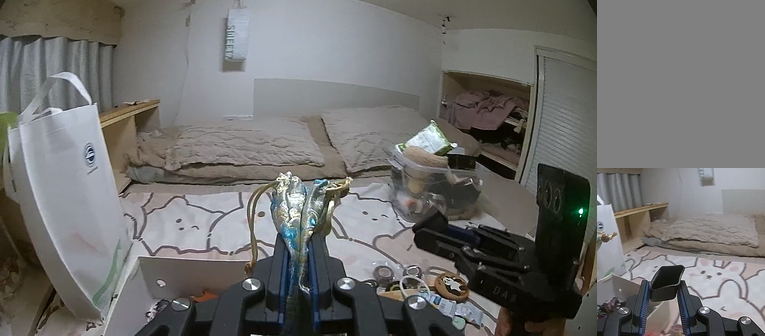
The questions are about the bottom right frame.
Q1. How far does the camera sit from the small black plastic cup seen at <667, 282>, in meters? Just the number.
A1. 0.105

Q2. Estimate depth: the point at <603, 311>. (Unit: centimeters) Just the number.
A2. 38.6

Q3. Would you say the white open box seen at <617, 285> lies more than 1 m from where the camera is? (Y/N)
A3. N

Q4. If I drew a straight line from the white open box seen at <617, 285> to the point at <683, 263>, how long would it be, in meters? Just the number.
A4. 0.386

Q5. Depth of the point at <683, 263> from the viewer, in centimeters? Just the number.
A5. 76.7

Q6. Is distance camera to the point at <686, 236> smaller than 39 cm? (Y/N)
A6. N

